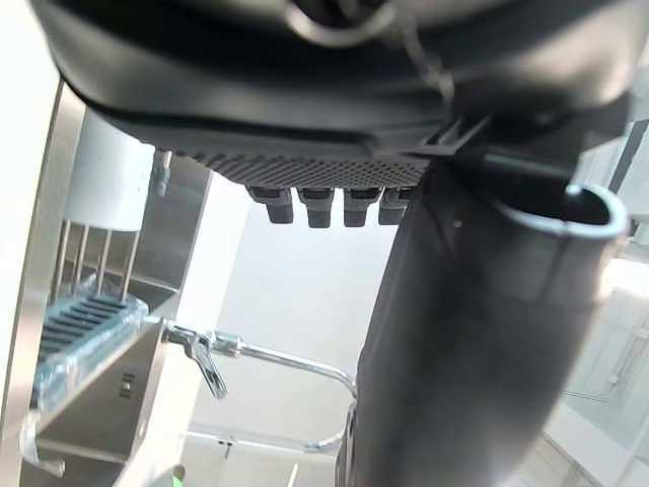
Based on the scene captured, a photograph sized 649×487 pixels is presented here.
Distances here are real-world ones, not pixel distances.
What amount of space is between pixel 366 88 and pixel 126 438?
691 mm

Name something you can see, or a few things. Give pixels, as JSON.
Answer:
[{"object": "white cup", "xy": [110, 176]}]

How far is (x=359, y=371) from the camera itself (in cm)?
8.7

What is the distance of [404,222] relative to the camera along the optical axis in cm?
6.9

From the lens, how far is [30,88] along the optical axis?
0.162 meters

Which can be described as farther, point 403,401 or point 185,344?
point 185,344

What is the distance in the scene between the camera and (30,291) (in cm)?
20.0

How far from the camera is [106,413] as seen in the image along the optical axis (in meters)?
0.509

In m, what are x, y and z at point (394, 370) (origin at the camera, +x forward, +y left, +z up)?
(0.068, -0.013, -0.025)

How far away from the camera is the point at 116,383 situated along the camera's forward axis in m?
0.502

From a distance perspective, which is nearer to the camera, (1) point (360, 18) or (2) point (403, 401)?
(1) point (360, 18)

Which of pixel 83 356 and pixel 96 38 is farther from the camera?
pixel 83 356

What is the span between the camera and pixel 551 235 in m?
0.045

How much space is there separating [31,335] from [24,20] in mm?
194

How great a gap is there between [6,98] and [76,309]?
24.9 cm

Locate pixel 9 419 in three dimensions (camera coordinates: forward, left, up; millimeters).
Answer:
(207, 232, -114)

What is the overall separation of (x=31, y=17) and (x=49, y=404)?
264 millimetres

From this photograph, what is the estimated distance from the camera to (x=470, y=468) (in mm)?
65
